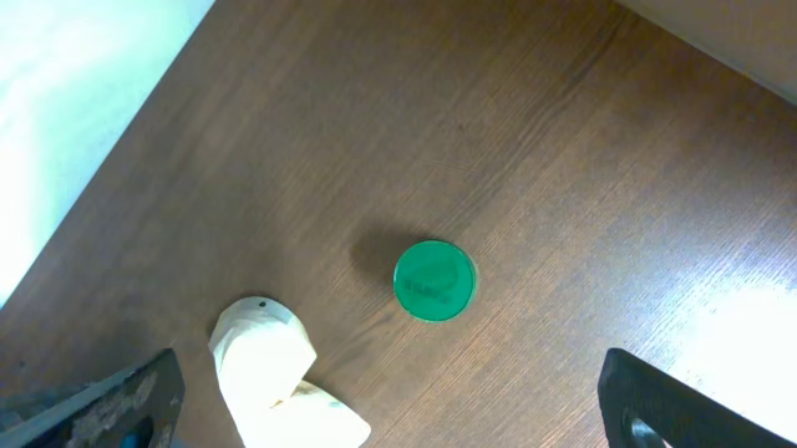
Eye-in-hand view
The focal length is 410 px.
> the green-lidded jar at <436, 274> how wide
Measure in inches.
around 2.6 inches
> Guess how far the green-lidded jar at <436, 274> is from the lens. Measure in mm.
around 328 millimeters
